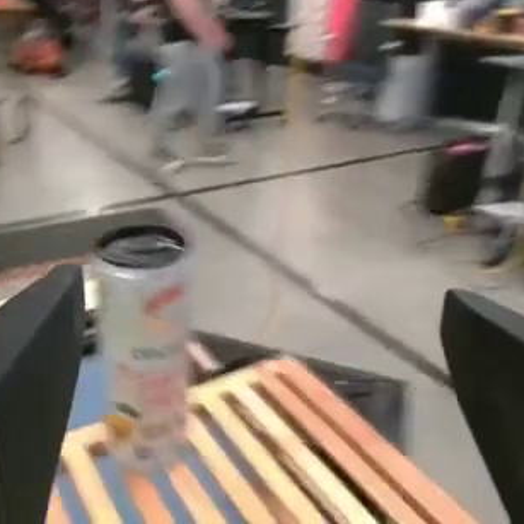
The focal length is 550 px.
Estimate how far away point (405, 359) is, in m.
2.013
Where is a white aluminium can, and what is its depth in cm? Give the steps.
Position in the image: (144, 262)
Edge pixels: (104, 349), (185, 344)
Size in pixels = √((185 - 104)² + (349 - 344)²) = 81 px
Physical size ≈ 5.0 cm
Depth = focal length × physical size / size in pixels = 550 × 5.0 / 81 = 34.0 cm
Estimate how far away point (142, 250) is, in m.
0.324
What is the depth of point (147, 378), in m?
0.340
